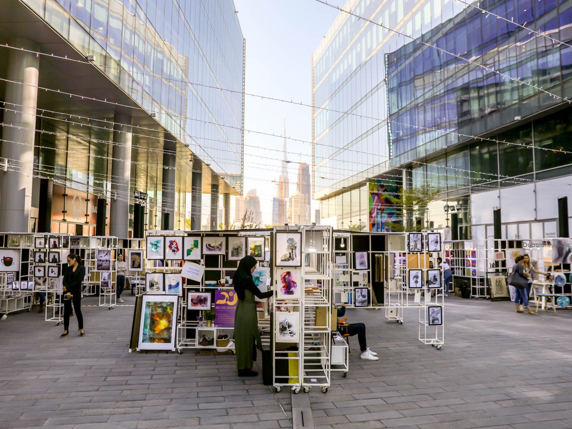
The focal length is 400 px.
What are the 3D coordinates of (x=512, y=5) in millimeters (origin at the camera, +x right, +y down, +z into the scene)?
(12562, -11595, 22528)

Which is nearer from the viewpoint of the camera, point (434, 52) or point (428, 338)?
point (428, 338)

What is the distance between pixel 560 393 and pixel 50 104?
23.5 meters

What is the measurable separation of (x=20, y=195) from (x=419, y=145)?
27012 mm

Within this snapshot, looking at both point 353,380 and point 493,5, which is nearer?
point 353,380

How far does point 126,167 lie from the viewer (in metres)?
21.8

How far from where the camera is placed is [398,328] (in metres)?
11.1

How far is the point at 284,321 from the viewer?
6.16 m

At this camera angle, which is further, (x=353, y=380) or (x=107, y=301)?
(x=107, y=301)

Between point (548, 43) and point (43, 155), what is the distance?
30907 millimetres

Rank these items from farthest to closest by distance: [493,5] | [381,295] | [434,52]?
[434,52] > [493,5] > [381,295]

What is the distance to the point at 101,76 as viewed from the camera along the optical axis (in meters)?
17.1

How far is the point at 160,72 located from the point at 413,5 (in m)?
20.6

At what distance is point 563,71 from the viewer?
19.5 meters

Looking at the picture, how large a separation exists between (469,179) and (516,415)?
25253 mm

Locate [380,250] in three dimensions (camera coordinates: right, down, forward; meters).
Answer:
(3.14, 1.19, 13.38)

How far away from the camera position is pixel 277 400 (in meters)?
5.60

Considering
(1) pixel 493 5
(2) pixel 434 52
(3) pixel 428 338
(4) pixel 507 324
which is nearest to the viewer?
(3) pixel 428 338

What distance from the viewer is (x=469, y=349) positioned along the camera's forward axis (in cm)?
856

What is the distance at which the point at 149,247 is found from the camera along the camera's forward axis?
9.15 metres

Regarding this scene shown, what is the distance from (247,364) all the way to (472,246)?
2135 cm

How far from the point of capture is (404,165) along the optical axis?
34.7 m

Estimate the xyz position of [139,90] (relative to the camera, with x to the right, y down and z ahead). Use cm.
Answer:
(-739, -623, 2028)
